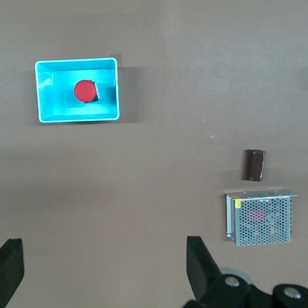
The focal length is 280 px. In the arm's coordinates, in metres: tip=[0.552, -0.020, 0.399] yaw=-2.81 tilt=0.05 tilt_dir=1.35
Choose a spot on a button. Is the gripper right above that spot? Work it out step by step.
Button: at (84, 91)
Where the gripper would land: (124, 143)
Error right in the image ≈ -0.065 m
Error up in the image ≈ 0.103 m
Image right, in the arm's axes = (cos(yaw), sin(yaw)) = (cos(-2.81), sin(-2.81)) = (-0.946, -0.326)
Image up, in the arm's axes = (-sin(yaw), cos(yaw)) = (0.326, -0.946)
Move = error right × image right + error up × image up = -0.065 × (-0.946, -0.326) + 0.103 × (0.326, -0.946) = (0.095, -0.076) m
Goal = tip + move = (0.552, -0.020) + (0.095, -0.076) = (0.647, -0.096) m
Distance to move = √(0.095² + (-0.076)²) = 0.122 m
Lined up (within 0.02 m)? 0.122 ≥ 0.02, so no
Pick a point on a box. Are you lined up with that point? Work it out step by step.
Box: at (54, 101)
Where the gripper would land: (124, 143)
Error right in the image ≈ -0.140 m
Error up in the image ≈ 0.087 m
Image right, in the arm's axes = (cos(yaw), sin(yaw)) = (cos(-2.81), sin(-2.81)) = (-0.946, -0.326)
Image up, in the arm's axes = (-sin(yaw), cos(yaw)) = (0.326, -0.946)
Move = error right × image right + error up × image up = -0.140 × (-0.946, -0.326) + 0.087 × (0.326, -0.946) = (0.161, -0.037) m
Goal = tip + move = (0.552, -0.020) + (0.161, -0.037) = (0.713, -0.057) m
Distance to move = √(0.161² + (-0.037)²) = 0.165 m
Lined up (within 0.02 m)? 0.165 ≥ 0.02, so no
